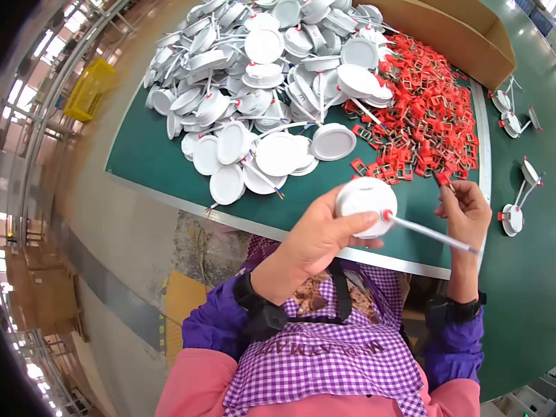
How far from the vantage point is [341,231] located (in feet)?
0.670

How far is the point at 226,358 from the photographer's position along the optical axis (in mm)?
209

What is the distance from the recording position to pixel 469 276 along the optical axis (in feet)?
0.613

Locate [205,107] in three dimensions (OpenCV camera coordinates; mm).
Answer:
(-132, -176, 331)

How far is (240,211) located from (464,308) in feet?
1.316

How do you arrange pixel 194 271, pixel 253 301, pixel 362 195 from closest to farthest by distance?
1. pixel 362 195
2. pixel 253 301
3. pixel 194 271

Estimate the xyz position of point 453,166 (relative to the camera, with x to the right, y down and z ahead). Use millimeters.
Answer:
(309, -74, 278)

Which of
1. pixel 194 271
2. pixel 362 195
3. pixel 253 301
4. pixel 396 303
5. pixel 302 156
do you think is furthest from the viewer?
pixel 194 271

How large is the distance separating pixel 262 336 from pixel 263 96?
14.54 inches

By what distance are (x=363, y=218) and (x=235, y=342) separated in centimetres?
24.9

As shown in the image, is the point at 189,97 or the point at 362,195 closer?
the point at 362,195

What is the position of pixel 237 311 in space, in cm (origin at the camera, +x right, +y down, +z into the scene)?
(-5.6, 13.3, 25.0)

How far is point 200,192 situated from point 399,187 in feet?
1.171

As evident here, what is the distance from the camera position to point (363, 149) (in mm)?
339

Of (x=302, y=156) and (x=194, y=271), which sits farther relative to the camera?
(x=194, y=271)

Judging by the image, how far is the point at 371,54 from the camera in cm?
26.5

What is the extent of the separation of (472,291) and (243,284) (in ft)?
1.053

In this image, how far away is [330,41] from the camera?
1.031 ft

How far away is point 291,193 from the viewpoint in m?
0.352

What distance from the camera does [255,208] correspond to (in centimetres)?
36.3

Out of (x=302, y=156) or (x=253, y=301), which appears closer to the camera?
(x=253, y=301)

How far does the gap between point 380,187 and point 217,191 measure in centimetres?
26.5

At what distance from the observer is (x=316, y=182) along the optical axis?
1.136 ft
